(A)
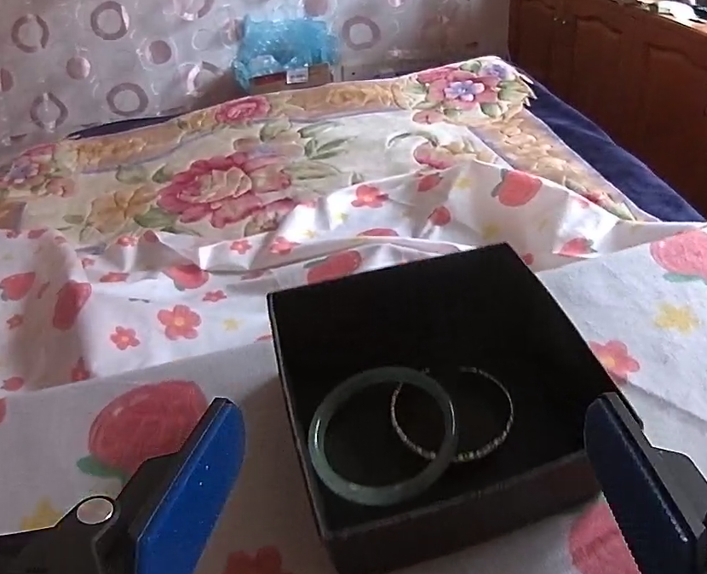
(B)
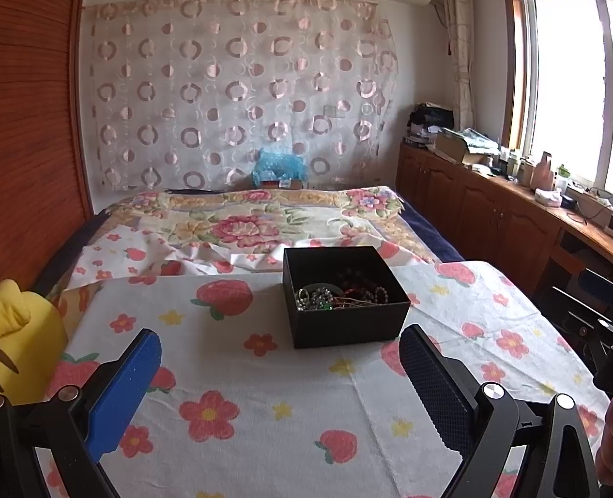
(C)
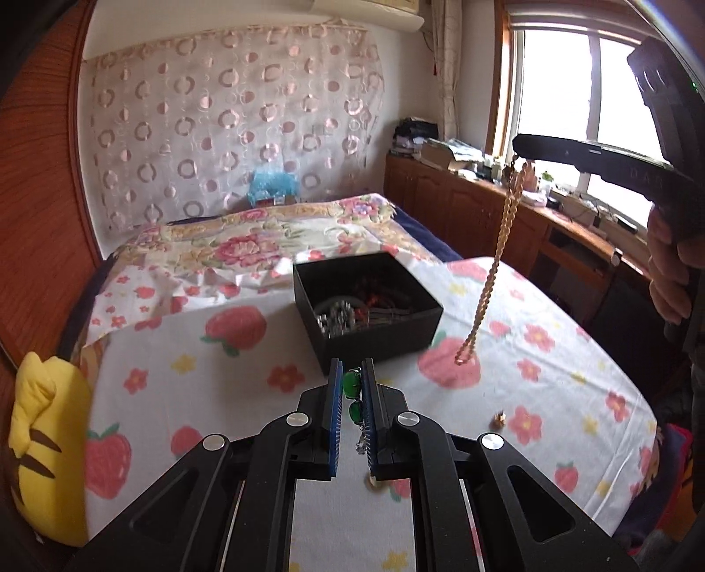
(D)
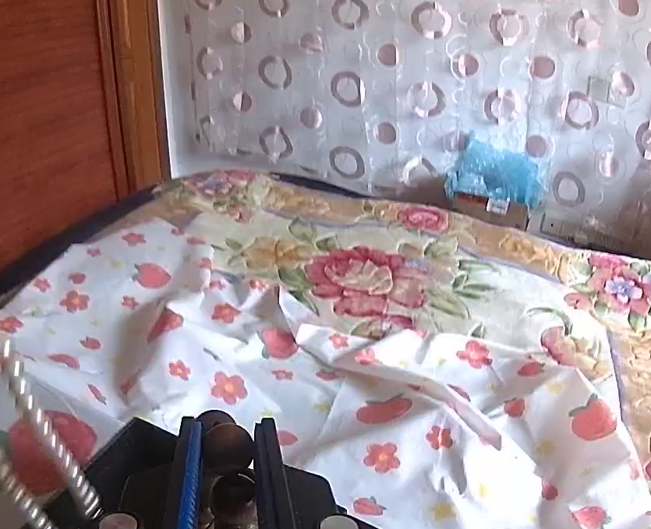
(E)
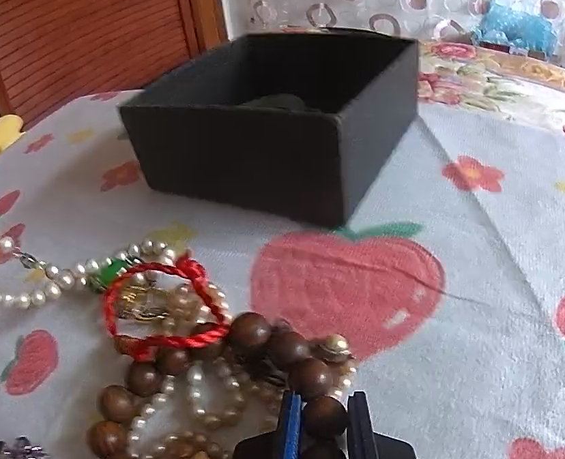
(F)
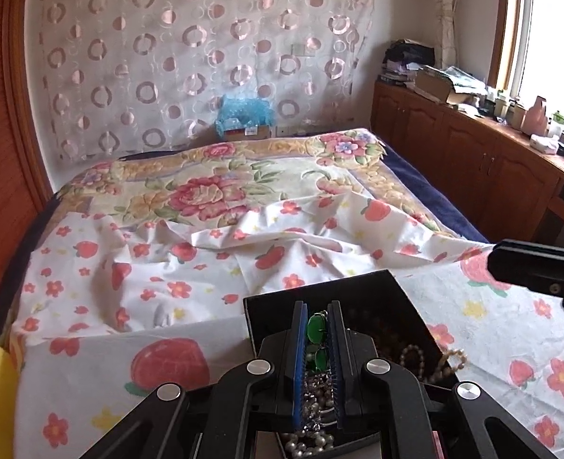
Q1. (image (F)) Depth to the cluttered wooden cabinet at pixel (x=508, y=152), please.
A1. 1015 mm from the camera.

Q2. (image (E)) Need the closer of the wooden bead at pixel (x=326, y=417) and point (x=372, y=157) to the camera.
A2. It looks like the wooden bead at pixel (x=326, y=417) is nearer.

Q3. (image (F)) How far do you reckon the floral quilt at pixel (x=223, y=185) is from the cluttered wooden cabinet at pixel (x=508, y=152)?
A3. I get 1260 mm.

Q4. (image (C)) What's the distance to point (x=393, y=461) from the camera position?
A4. That's 65 mm.

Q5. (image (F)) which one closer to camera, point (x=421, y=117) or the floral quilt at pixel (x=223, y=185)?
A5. The floral quilt at pixel (x=223, y=185) is closer to the camera.

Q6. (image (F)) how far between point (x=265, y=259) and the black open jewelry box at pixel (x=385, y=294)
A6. Close to 460 mm.

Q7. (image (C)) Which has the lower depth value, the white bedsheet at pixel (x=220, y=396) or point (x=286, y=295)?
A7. Closer: the white bedsheet at pixel (x=220, y=396)

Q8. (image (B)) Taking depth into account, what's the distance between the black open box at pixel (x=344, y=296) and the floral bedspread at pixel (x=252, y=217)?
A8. Around 974 mm.

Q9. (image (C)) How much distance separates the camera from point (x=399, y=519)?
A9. I'd say 150 mm.

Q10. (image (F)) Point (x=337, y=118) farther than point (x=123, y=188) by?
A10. 998 mm behind.

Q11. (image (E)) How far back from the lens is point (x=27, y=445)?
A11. Estimated at 124 mm.

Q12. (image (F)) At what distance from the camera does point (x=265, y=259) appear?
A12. 680 mm, roughly.

